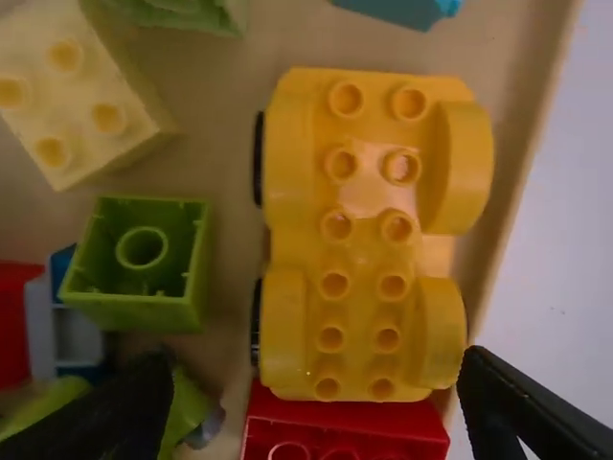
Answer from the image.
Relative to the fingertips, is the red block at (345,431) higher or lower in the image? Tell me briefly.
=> The red block at (345,431) is lower in the image.
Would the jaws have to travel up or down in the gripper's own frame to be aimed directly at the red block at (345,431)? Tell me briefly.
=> It's down.
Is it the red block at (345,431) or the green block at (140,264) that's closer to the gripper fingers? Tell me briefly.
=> Looks like the red block.
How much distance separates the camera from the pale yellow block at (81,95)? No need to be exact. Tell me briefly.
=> It's 9 cm away.
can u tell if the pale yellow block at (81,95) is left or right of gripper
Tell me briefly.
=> Left, that's it.
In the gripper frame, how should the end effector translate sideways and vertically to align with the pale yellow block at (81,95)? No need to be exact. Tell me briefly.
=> Move 6 cm left and 6 cm up.
